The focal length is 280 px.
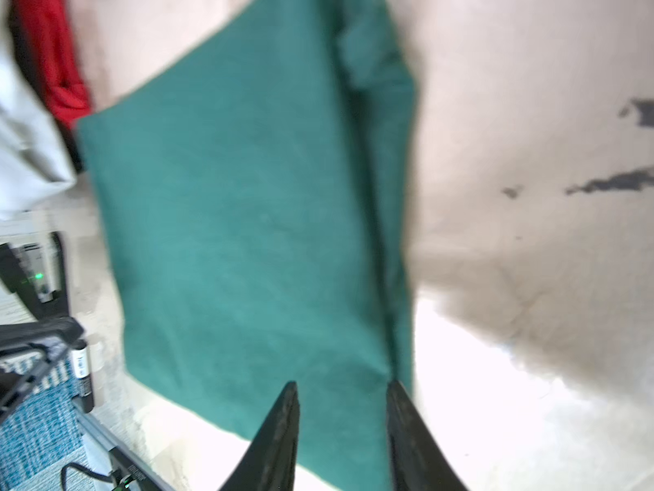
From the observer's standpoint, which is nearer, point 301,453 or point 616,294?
point 616,294

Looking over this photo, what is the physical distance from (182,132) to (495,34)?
148 mm

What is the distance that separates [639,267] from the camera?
7.7 cm

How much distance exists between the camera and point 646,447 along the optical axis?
8.3 centimetres

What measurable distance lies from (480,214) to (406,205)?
0.028 meters

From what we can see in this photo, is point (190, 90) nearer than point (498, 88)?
No

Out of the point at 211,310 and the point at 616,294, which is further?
the point at 211,310

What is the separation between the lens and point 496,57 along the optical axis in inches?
3.41

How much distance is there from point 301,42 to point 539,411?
0.158 m

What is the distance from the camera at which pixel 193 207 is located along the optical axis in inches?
6.01

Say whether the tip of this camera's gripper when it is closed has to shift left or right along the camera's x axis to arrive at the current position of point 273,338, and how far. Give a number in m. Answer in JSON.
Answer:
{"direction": "left", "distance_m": 0.031}

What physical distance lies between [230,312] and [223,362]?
0.033m

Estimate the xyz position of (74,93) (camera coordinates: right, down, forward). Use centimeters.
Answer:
(-23.0, -13.0, 26.2)

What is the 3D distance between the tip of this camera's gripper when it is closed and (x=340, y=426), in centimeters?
5.4

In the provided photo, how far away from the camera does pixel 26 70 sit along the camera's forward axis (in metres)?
0.245

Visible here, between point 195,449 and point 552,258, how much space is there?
346 millimetres

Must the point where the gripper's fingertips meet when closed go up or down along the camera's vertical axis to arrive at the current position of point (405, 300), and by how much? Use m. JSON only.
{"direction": "up", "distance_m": 0.027}

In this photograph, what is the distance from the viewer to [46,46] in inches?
9.85

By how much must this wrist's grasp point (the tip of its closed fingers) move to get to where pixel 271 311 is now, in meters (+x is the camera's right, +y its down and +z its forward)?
(-0.031, -0.019, 0.042)

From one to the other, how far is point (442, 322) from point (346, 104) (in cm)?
9.2

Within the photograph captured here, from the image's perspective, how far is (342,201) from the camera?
0.113 meters

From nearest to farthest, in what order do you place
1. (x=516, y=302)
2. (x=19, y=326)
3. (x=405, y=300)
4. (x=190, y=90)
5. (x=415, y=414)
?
(x=415, y=414), (x=516, y=302), (x=405, y=300), (x=190, y=90), (x=19, y=326)

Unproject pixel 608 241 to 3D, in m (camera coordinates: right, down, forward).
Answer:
(0.086, -0.001, 0.079)

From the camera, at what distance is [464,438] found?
0.389 feet

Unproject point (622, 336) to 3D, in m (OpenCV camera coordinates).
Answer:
(0.093, 0.027, 0.082)

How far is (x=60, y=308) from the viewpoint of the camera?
468mm

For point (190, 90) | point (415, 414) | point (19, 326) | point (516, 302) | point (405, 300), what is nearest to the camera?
point (415, 414)
